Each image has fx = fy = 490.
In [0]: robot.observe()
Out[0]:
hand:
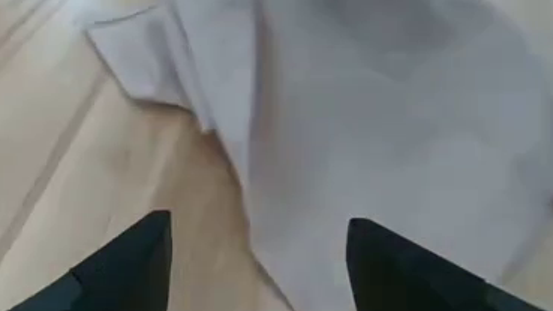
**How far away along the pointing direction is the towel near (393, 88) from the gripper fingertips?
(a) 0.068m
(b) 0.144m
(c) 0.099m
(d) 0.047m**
b

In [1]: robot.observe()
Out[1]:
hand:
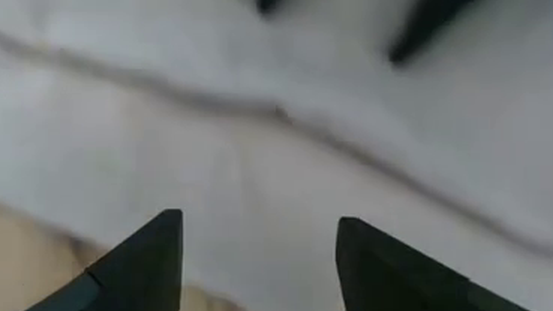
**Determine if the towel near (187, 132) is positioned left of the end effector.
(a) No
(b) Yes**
b

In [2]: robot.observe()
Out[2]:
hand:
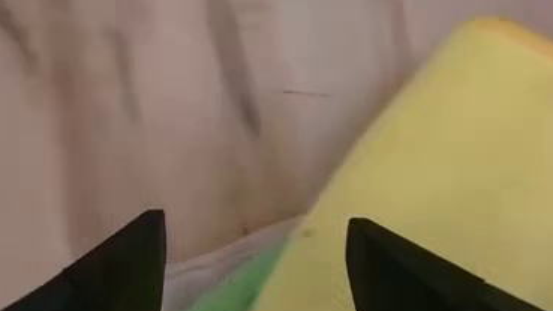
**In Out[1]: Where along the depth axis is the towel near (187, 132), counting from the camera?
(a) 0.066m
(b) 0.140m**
b

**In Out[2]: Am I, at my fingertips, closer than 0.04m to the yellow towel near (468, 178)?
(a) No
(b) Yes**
a

